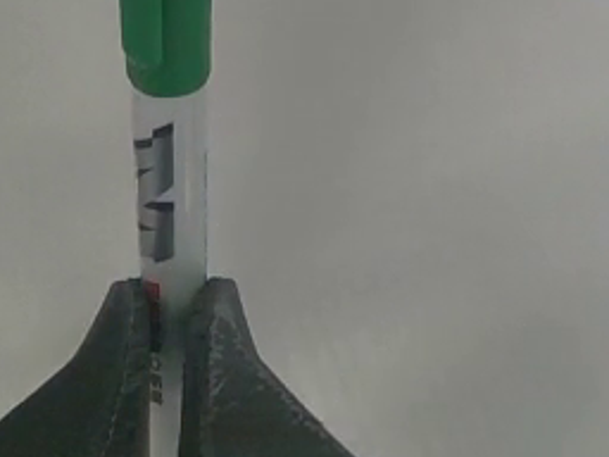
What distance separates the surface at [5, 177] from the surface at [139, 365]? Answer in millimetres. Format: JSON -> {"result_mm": 87}
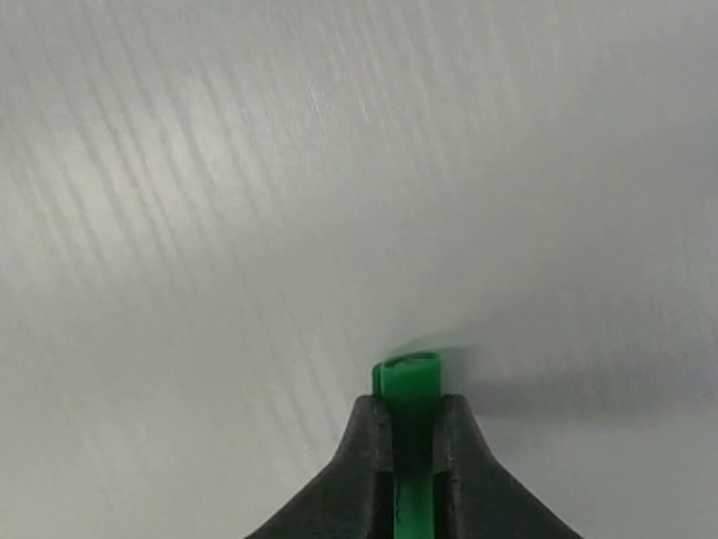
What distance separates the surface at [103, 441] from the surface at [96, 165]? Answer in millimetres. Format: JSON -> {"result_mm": 60}
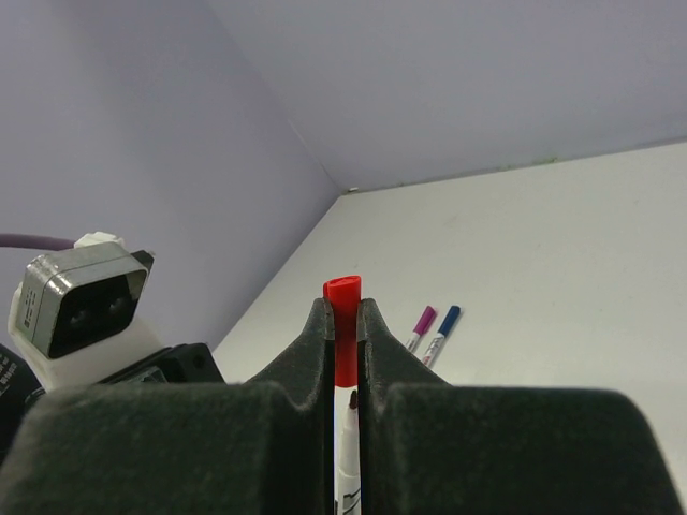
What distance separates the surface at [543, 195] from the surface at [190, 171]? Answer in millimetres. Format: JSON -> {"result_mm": 619}
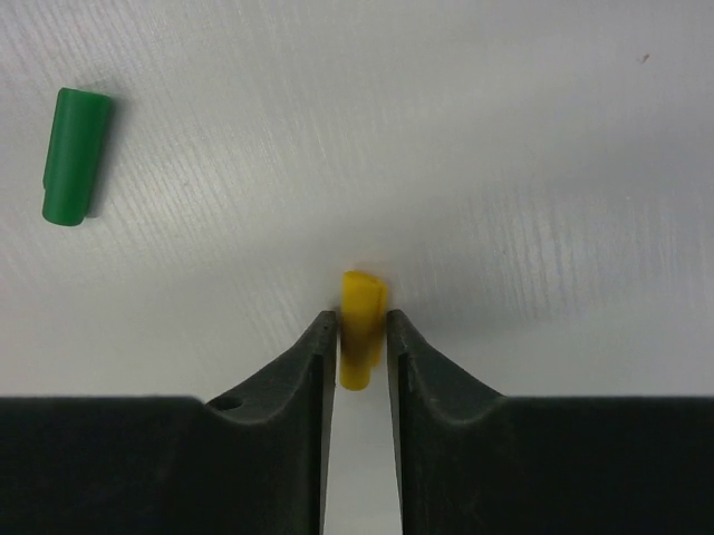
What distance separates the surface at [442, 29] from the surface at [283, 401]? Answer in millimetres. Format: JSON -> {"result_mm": 105}
